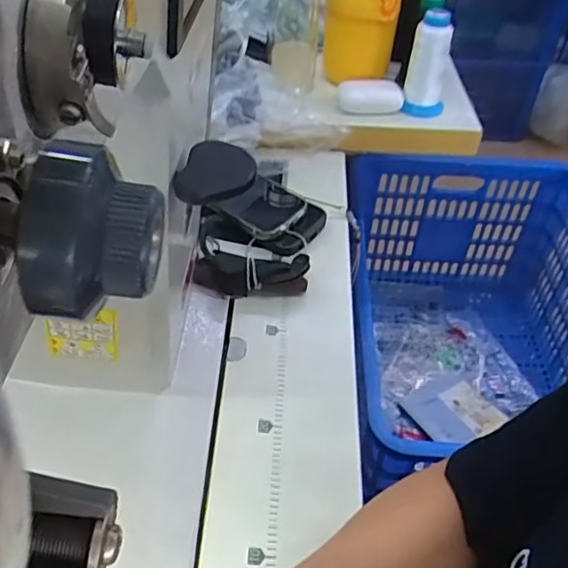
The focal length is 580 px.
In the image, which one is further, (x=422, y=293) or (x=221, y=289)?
(x=422, y=293)

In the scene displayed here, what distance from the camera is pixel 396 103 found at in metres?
0.730

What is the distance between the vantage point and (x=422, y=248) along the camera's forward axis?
116.3 cm

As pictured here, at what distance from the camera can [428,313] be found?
1.128m

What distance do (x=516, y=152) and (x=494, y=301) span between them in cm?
117.9

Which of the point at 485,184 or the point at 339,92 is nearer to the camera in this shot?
the point at 339,92

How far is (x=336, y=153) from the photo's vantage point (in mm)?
735

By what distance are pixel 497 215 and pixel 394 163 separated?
257 millimetres

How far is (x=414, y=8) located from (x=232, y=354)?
0.545 m

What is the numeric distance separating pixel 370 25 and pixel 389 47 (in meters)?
0.102

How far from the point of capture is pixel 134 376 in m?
0.464

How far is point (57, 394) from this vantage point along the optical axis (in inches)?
17.90

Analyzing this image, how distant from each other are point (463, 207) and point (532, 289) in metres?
0.221

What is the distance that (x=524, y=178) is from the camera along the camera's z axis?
1.047m

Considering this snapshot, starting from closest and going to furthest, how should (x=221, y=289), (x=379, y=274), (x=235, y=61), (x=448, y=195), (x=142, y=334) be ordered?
(x=142, y=334)
(x=221, y=289)
(x=235, y=61)
(x=448, y=195)
(x=379, y=274)

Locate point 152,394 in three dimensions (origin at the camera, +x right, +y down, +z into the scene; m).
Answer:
(-0.106, 0.089, 0.465)

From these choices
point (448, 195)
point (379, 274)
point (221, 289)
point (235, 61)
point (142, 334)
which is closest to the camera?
point (142, 334)

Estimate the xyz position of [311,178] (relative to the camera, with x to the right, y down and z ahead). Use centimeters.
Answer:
(3.5, -13.2, 72.5)

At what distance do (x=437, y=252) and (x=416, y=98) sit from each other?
482mm

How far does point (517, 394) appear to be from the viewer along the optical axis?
1.021 m

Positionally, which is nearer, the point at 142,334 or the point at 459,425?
the point at 142,334

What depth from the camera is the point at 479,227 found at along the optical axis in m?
1.121

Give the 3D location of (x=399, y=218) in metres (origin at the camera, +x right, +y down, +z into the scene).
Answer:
(0.223, -0.125, 1.113)
